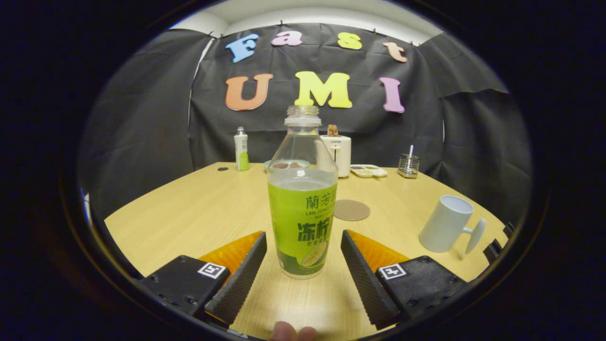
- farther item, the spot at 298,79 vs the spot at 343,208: the spot at 298,79
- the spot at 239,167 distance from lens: 600 mm
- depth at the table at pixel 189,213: 251 mm
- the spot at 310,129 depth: 110 mm
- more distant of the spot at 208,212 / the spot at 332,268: the spot at 208,212
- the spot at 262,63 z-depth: 707 mm
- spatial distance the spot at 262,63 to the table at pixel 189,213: 1039 mm
